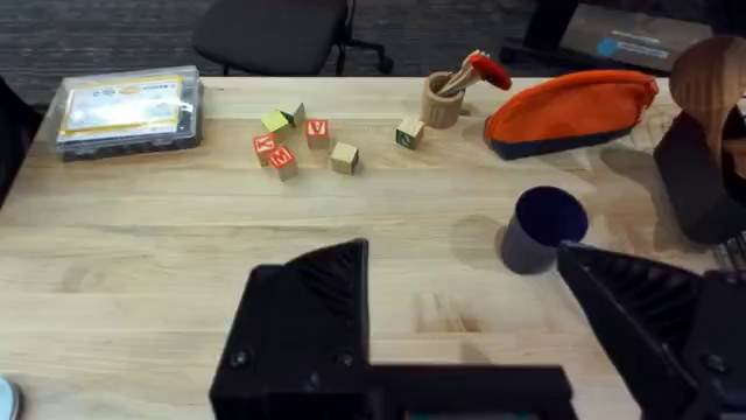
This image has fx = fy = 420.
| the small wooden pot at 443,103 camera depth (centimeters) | 59 |
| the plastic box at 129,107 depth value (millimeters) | 610 |
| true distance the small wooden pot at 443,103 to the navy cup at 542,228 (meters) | 0.22 |
